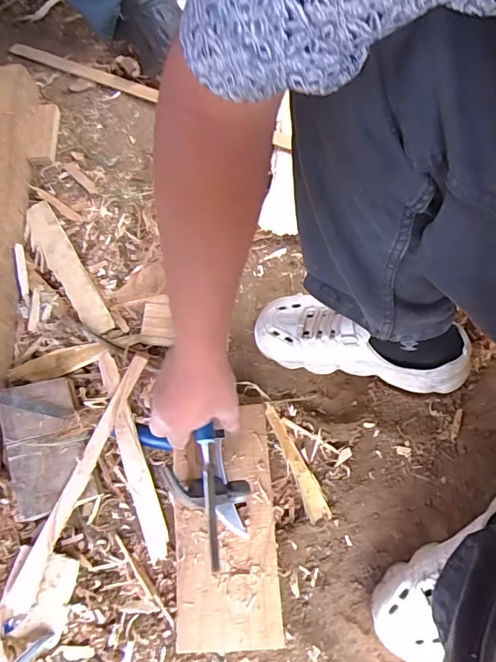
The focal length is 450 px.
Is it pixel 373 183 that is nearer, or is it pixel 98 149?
pixel 373 183

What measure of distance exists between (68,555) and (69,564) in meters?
0.018

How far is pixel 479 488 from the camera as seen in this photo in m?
0.565

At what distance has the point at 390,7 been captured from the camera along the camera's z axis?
0.606 ft

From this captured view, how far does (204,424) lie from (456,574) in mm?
289

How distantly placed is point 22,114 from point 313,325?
26.06 inches

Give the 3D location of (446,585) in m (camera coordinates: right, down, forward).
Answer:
(0.199, 0.255, 0.447)

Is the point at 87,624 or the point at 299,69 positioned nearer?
the point at 299,69

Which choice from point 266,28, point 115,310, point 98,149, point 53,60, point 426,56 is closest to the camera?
point 266,28

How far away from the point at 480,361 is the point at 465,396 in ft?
0.182

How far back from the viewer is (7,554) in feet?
1.888

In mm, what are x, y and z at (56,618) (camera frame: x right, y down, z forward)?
(-229, 343, 533)

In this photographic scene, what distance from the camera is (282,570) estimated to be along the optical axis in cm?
55.7

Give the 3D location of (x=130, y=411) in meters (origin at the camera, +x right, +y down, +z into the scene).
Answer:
(-0.156, 0.107, 0.593)

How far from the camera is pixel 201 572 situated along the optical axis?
1.683ft

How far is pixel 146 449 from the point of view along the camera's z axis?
61.5 centimetres

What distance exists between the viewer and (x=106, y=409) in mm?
581

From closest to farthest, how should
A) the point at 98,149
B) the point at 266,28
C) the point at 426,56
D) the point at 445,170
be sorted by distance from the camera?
1. the point at 266,28
2. the point at 426,56
3. the point at 445,170
4. the point at 98,149

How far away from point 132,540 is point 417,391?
427 millimetres

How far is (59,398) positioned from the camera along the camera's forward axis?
0.608 m

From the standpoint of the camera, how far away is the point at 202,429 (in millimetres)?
469

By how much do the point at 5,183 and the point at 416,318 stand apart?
67.3 cm

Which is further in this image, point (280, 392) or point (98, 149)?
point (98, 149)
